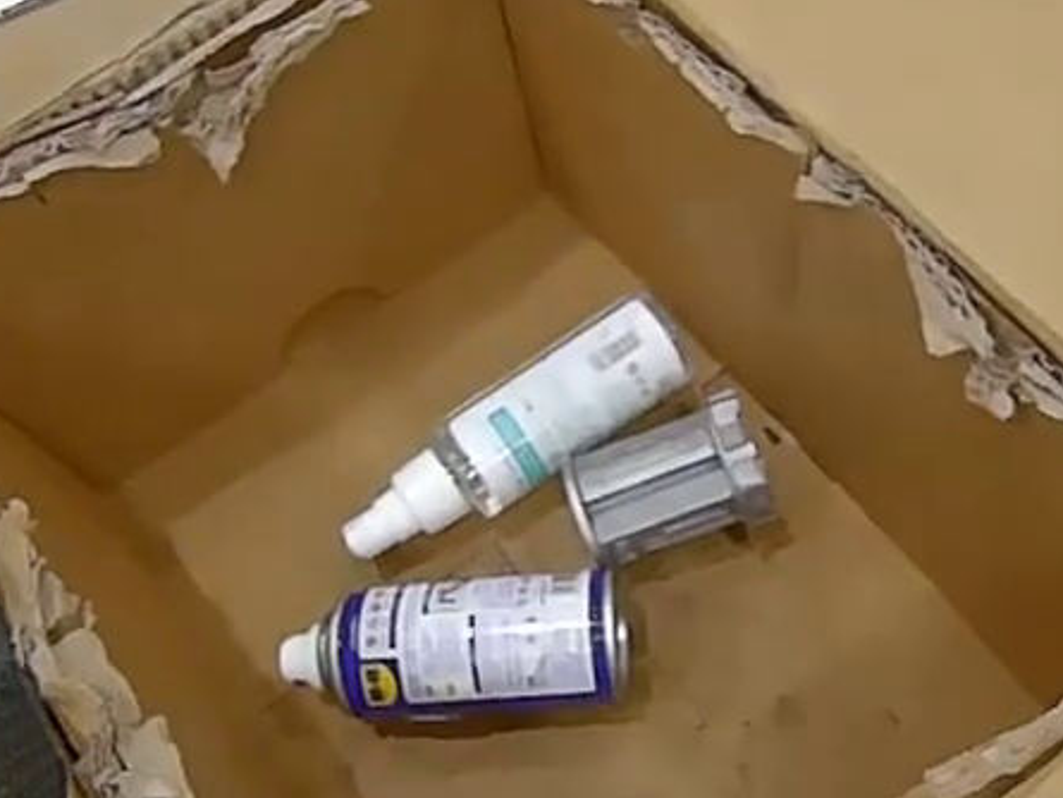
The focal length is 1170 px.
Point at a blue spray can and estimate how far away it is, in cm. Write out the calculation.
Location: (478, 648)
Edge pixels: (280, 670), (634, 635)
Size in pixels = √((634 - 280)² + (670 - 635)²) = 356 px
True size ≈ 11.8 cm
Distance from the camera = focal length · true size / size in pixels = 1170 · 11.8 / 356 = 38.8 cm
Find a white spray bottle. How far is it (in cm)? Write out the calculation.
Location: (538, 419)
Edge pixels: (347, 549), (674, 331)
Size in pixels = √((674 - 347)² + (549 - 331)²) = 393 px
True size ≈ 13.7 cm
Distance from the camera = focal length · true size / size in pixels = 1170 · 13.7 / 393 = 40.8 cm
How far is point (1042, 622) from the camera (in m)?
0.344
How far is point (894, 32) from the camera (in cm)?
29.3
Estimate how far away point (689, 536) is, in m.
0.397
